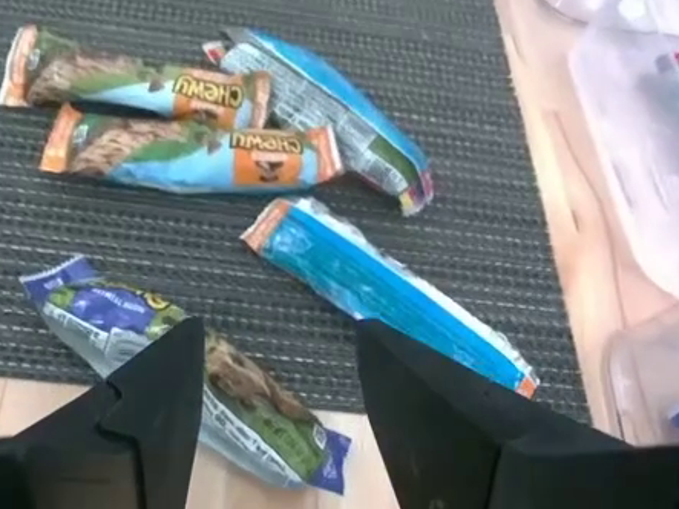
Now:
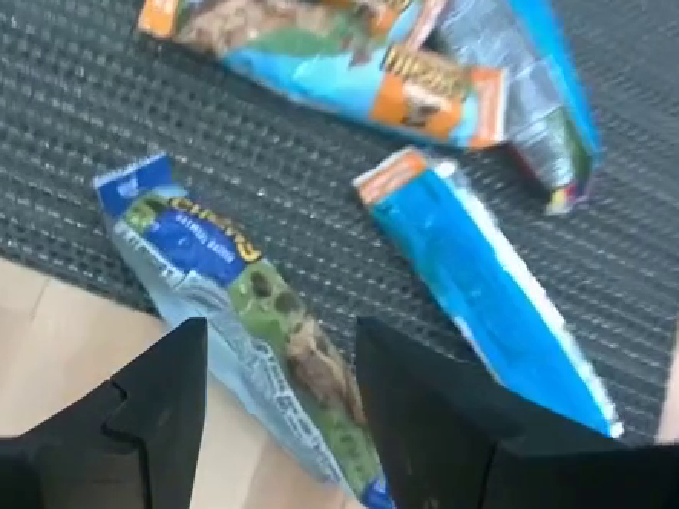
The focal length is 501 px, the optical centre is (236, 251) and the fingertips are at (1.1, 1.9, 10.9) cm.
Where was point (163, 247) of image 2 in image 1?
[86, 315]
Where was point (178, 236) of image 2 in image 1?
[97, 305]
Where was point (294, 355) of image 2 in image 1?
[213, 371]
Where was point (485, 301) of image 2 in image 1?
[374, 295]
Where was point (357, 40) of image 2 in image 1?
[209, 135]
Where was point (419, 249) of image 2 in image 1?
[306, 269]
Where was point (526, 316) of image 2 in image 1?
[415, 299]
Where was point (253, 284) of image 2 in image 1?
[166, 324]
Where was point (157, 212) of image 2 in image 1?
[75, 290]
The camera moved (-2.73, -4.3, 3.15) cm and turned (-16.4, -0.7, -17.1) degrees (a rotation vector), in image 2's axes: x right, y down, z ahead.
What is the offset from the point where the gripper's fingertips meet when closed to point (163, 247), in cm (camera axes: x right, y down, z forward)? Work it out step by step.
In image 1: (86, 315)
Lens distortion: small
Without the rotation = (86, 315) rotated by (16.4, 0.7, 17.1) degrees = (99, 126)
Disparity in y = 126 − 247 = -121 px
Pixels from centre = 126 − 251 = -125 px
Depth = (focal length × move down − pixels from centre × move ahead) ÷ disparity = (501 × (-4.3) − (-125) × 3.15) ÷ (-121) = (-2154.3 − (-393.75)) ÷ (-121) = -1760.55 ÷ (-121) = 14.5 cm
Right of the camera = (x − centre x) × depth ÷ focal length = (163 − 236) × 14.5 ÷ 501 = -2.1 cm
Down from the camera = (y − centre y) × depth ÷ focal length = (247 − 251) × 14.5 ÷ 501 = -0.1 cm
Offset = (right, down, depth) − fingertips = (-2.1, -0.1, 14.5) − (1.1, 1.9, 10.9) = (-3.2, -2.0, 3.6) cm
Would the fingertips close on that exact spot? no
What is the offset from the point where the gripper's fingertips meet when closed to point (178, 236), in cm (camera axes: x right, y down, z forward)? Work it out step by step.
In image 1: (97, 305)
Lens distortion: small
Without the rotation = (97, 305) rotated by (16.4, 0.7, 17.1) degrees = (112, 119)
Disparity in y = 119 − 236 = -117 px
Pixels from centre = 119 − 251 = -132 px
Depth = (focal length × move down − pixels from centre × move ahead) ÷ disparity = (501 × (-4.3) − (-132) × 3.15) ÷ (-117) = (-2154.3 − (-415.8)) ÷ (-117) = -1738.5 ÷ (-117) = 14.9 cm
Right of the camera = (x − centre x) × depth ÷ focal length = (178 − 236) × 14.9 ÷ 501 = -1.7 cm
Down from the camera = (y − centre y) × depth ÷ focal length = (236 − 251) × 14.9 ÷ 501 = -0.4 cm
Offset = (right, down, depth) − fingertips = (-1.7, -0.4, 14.9) − (1.1, 1.9, 10.9) = (-2.8, -2.3, 4.0) cm
Would the fingertips close on that exact spot? no
